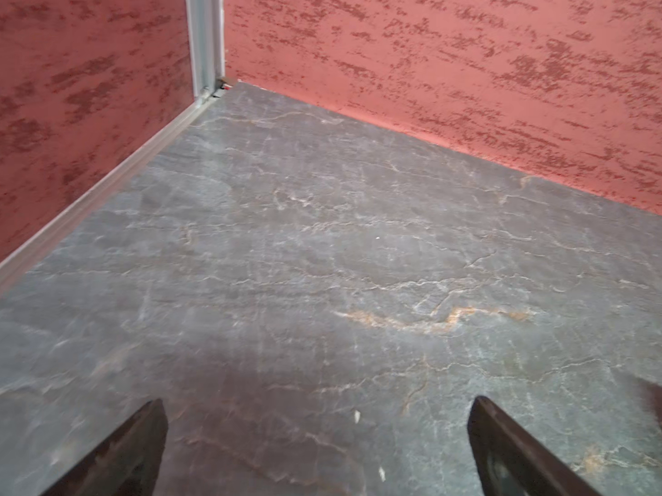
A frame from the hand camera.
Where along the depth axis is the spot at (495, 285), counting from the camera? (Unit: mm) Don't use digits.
Two hundred ninety-two millimetres

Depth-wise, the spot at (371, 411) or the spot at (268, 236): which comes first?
The spot at (371, 411)

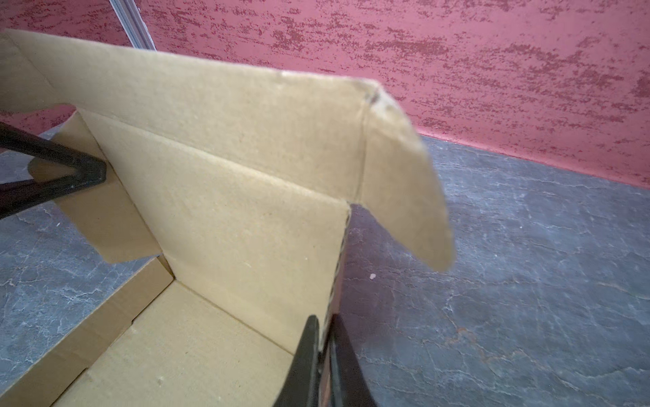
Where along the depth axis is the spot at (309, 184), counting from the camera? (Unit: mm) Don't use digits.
Seventy-eight millimetres

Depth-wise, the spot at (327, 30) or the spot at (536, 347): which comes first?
The spot at (536, 347)

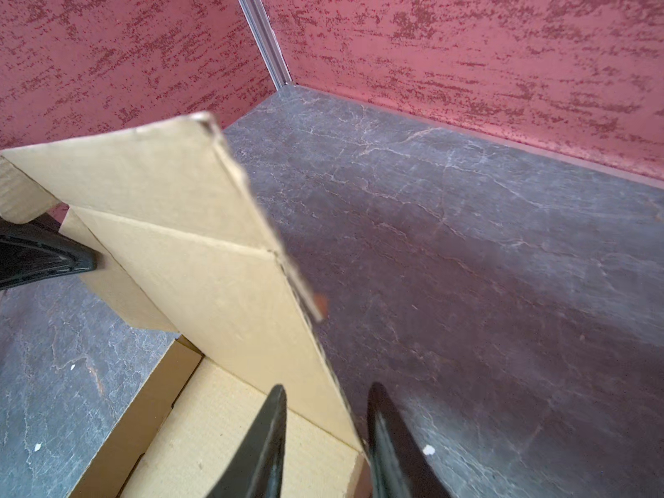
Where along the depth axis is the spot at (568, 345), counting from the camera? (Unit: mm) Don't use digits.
Two hundred five millimetres

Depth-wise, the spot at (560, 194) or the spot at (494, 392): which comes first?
The spot at (494, 392)

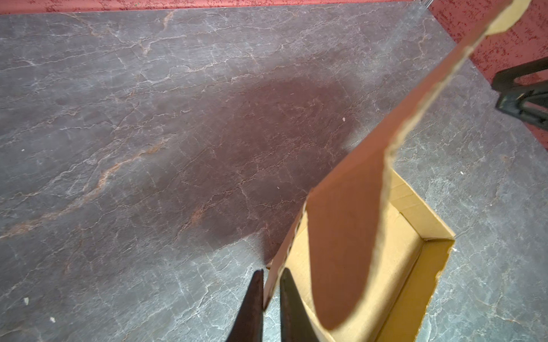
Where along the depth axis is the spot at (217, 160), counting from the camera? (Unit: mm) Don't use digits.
Two hundred sixty-one millimetres

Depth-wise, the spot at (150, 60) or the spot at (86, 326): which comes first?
The spot at (86, 326)

